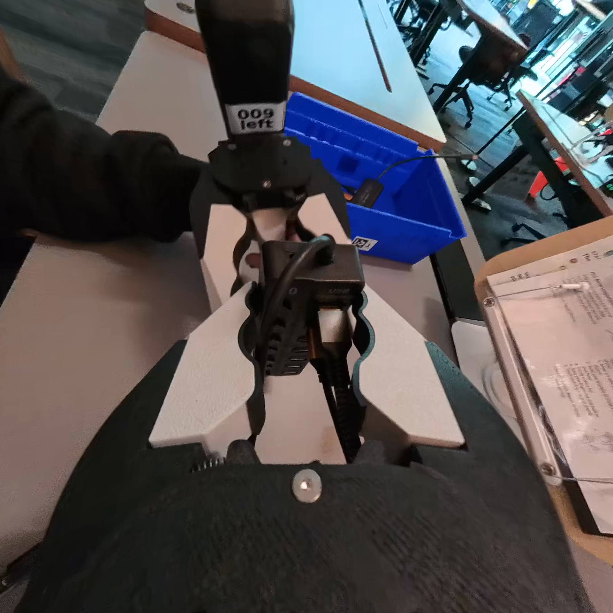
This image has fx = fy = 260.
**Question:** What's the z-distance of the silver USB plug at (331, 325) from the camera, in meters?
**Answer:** Close to 0.117m.

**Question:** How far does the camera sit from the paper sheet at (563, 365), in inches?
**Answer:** Roughly 11.3in.

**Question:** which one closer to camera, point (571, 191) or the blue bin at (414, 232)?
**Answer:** The blue bin at (414, 232) sits closer.

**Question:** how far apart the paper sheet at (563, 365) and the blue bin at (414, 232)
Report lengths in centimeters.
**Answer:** Just about 23.9cm.

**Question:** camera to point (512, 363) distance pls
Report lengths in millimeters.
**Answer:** It's about 306mm away.

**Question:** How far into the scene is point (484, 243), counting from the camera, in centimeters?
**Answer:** Looks like 207.9cm.

